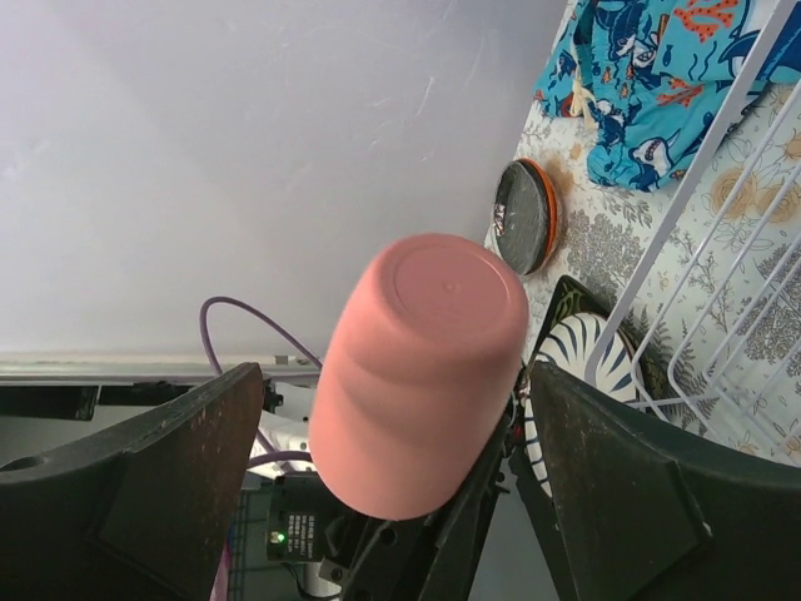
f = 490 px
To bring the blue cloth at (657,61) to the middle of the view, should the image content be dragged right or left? left
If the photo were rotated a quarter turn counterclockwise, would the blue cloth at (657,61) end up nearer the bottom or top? top
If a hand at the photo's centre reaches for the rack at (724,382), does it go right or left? right
